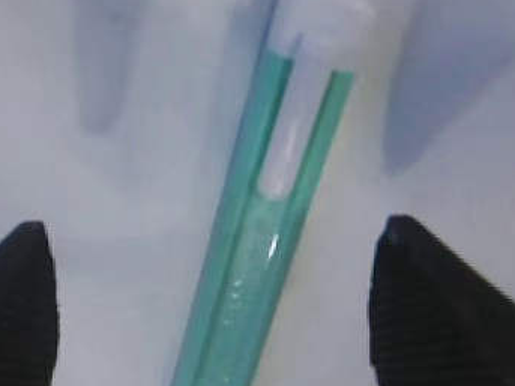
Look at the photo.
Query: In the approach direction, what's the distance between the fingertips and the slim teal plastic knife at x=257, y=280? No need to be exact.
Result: That'd be 1 centimeter.
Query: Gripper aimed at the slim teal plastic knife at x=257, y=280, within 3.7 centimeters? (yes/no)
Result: yes
